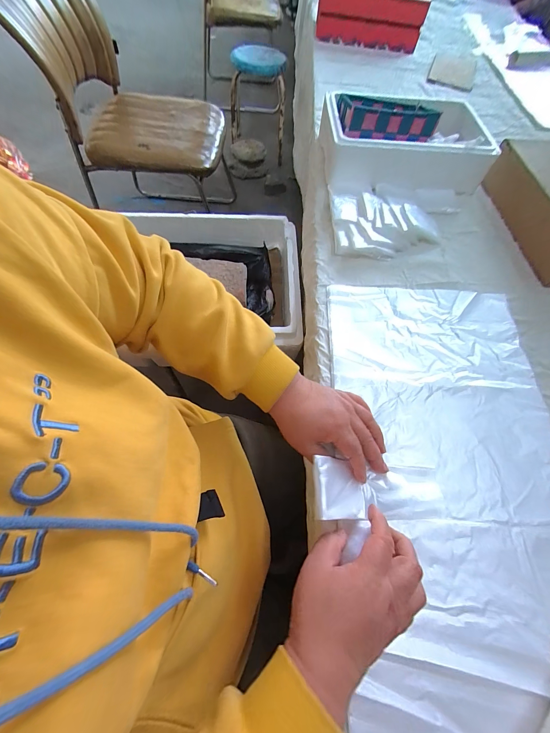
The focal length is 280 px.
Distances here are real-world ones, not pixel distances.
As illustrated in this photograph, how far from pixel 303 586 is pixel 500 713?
0.23m

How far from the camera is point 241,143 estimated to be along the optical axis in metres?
1.30

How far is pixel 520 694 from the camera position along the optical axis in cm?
27.0

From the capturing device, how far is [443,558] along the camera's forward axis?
316 millimetres

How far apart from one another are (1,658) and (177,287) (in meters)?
0.28

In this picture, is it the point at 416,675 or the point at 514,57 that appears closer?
the point at 416,675

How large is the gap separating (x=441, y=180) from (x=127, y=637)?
77.8cm

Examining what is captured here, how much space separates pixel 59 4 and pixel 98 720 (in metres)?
1.48

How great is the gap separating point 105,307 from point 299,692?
0.33m

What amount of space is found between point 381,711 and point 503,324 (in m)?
0.50

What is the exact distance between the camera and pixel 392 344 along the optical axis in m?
0.43

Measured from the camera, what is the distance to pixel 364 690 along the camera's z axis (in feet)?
0.87

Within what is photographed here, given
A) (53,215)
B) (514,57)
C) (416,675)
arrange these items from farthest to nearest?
(514,57) → (416,675) → (53,215)

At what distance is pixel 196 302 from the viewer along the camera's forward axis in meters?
0.31

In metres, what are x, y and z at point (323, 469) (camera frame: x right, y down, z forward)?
(0.052, 0.112, 0.307)

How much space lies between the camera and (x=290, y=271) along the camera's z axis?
0.55 meters

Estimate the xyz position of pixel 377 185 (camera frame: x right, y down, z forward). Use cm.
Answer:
(20.9, -37.0, 57.7)

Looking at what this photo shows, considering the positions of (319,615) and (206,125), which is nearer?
(319,615)

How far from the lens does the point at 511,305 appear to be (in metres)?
0.47

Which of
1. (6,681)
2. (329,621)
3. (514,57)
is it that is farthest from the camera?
(514,57)

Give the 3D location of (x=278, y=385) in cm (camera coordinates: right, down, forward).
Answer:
(0.4, 2.2, 32.5)

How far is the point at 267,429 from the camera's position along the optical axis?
50.8cm
